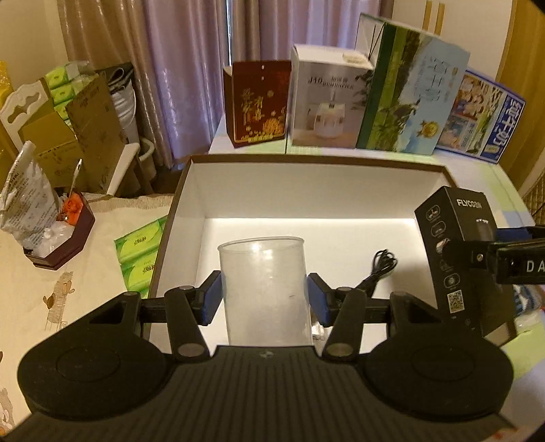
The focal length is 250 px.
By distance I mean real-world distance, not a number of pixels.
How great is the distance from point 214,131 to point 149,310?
1.548 metres

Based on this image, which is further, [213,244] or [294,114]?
[294,114]

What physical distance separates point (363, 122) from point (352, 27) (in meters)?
1.001

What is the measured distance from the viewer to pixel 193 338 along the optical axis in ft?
0.215

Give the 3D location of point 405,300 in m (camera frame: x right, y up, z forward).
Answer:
(0.053, -0.032, 0.083)

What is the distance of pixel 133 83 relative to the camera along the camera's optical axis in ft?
3.510

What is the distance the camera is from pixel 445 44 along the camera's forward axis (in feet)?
0.915

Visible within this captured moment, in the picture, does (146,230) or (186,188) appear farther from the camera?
(146,230)

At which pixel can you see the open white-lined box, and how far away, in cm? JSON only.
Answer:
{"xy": [306, 190], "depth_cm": 31.7}

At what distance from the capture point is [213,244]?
335 millimetres

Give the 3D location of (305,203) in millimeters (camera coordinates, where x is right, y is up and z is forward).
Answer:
(53, 16, 336)

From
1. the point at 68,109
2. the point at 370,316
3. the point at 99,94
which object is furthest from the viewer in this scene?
the point at 99,94

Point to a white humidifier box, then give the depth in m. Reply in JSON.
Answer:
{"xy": [326, 102], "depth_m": 0.404}

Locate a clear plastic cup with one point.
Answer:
(264, 289)

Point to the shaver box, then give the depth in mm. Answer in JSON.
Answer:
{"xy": [470, 297], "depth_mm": 131}

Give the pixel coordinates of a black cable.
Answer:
[379, 269]

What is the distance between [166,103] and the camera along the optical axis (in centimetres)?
127.5

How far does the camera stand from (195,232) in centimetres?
30.8

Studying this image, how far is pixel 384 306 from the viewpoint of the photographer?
8.7 cm

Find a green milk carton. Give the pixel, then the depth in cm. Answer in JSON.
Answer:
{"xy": [408, 99], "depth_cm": 38.1}

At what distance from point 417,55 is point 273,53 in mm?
982

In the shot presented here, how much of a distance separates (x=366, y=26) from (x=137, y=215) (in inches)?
29.93

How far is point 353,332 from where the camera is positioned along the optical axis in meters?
0.068
